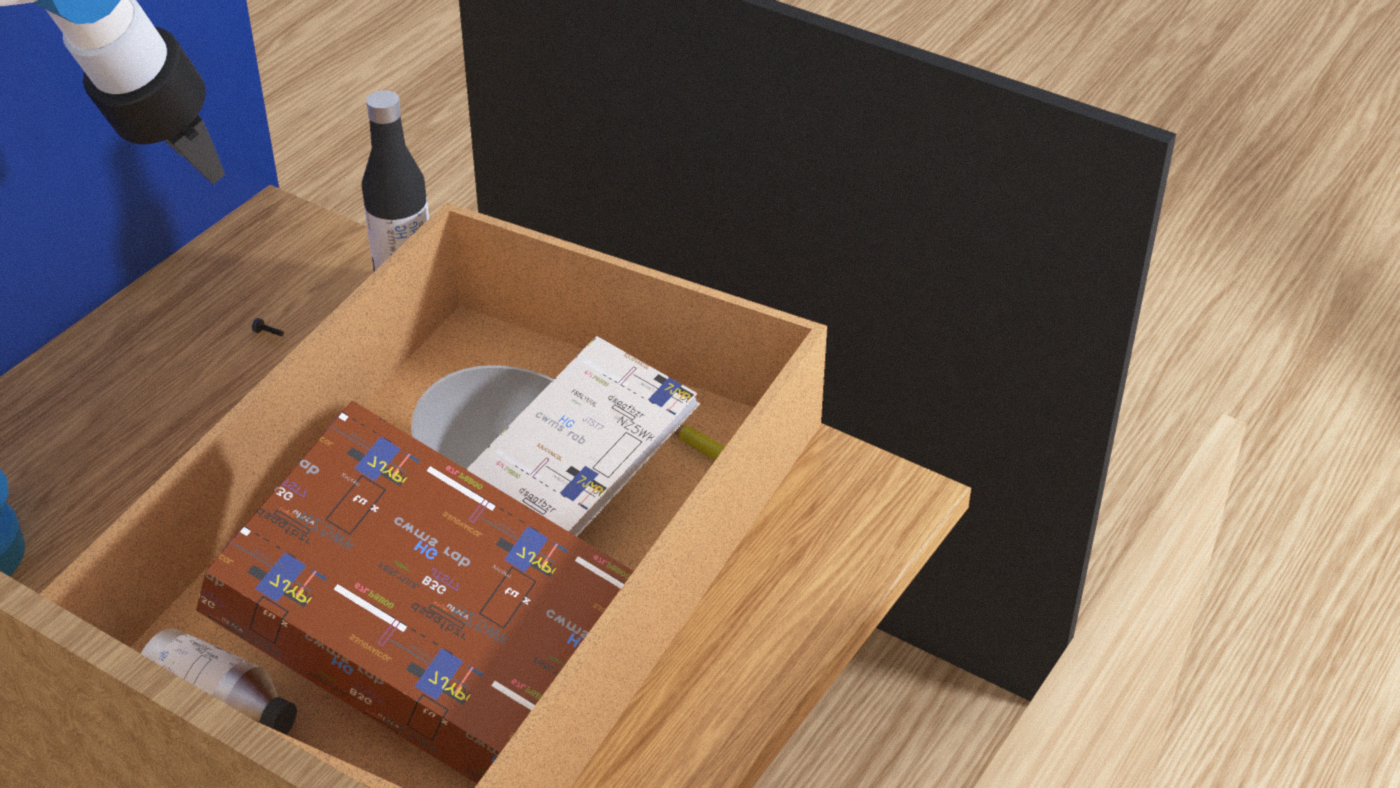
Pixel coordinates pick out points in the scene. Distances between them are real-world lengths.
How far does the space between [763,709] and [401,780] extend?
0.950ft

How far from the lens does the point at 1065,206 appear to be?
1929 millimetres

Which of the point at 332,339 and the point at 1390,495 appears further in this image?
the point at 1390,495

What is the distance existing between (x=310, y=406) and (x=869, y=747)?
950mm

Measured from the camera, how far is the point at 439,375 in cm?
182.2

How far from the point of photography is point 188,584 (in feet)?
5.307

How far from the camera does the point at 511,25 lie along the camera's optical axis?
87.79 inches

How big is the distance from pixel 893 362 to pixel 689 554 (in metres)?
0.703

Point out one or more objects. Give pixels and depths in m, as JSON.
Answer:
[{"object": "book", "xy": [585, 435], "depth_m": 1.642}, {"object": "bottle", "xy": [390, 181], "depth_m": 1.796}]

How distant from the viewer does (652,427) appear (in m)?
1.635

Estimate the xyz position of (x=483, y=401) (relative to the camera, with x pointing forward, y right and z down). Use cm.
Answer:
(172.4, -19.5, 0.7)

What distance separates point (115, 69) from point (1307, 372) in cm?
194.3

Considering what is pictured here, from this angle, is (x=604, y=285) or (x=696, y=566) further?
(x=604, y=285)

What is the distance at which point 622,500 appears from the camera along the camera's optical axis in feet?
5.570

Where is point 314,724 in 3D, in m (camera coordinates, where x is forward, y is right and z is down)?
(1.511, -0.305, 0.261)

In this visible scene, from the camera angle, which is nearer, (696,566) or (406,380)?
(696,566)

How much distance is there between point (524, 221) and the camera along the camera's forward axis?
2421 mm

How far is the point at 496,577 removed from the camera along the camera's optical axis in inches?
59.35
